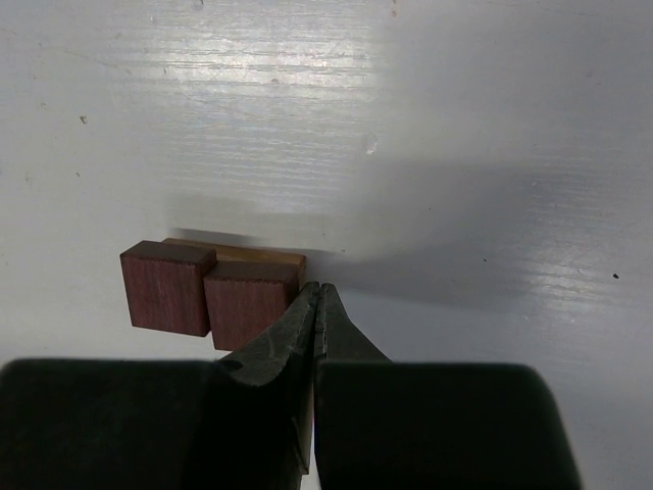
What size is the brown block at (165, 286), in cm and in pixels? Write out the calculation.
Physical span ≈ 3.1 cm
Edges: (161, 330), (169, 244)
Span in pixels = √((169 - 161)² + (330 - 244)²) = 86 px
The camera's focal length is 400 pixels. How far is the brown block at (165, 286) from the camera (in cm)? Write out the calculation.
Depth = focal length × physical span / span in pixels = 400 × 3.1 / 86 = 14.4 cm
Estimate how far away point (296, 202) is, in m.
0.149
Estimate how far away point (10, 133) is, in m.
0.159
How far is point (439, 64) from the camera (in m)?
0.124
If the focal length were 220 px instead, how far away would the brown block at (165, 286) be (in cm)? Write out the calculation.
Depth = focal length × physical span / span in pixels = 220 × 3.1 / 86 = 7.9 cm
